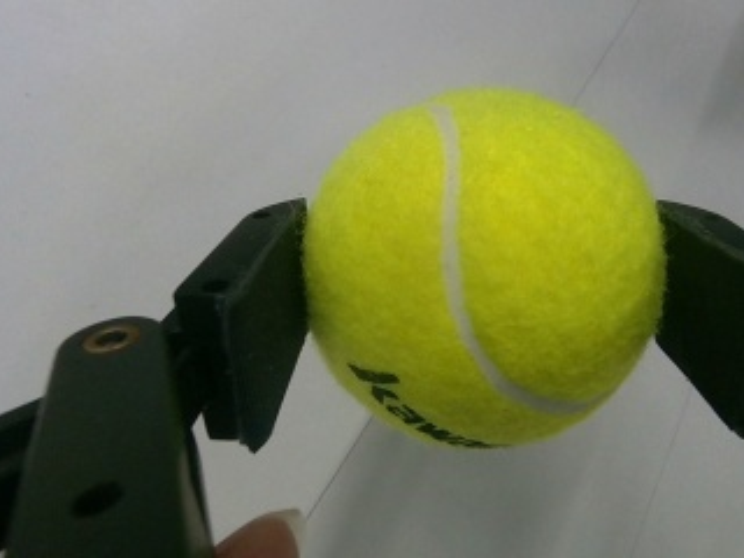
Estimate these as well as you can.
For a two-finger grasp, how wide is the yellow-green tennis ball at pixel (484,259)?
6.8 cm.
